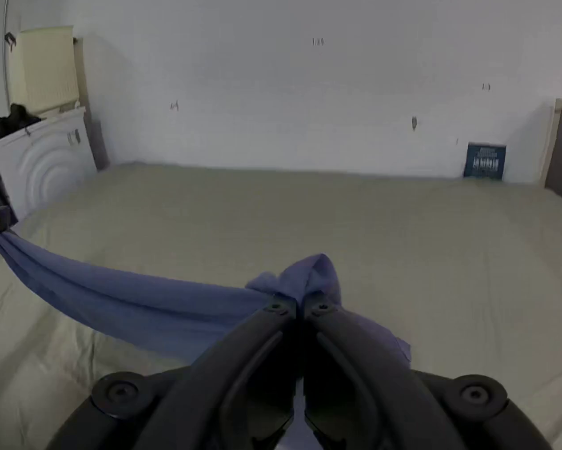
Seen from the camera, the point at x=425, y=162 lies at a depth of 0.803 m.
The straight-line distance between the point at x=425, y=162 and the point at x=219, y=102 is 0.831 m.
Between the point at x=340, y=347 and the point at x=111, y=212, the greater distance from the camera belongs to the point at x=111, y=212.
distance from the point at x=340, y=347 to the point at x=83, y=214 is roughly 0.952 m
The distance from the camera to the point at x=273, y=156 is 0.961 m.
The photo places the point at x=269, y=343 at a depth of 0.079 m.
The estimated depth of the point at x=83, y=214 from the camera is 0.713 m.
